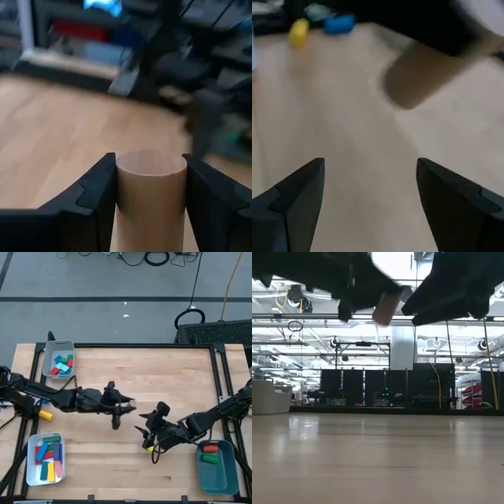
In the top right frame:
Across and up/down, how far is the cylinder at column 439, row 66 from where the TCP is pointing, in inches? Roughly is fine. The alignment correction needed for the cylinder at column 439, row 66 in the gripper's frame is 1 inch to the right and 2 inches up.
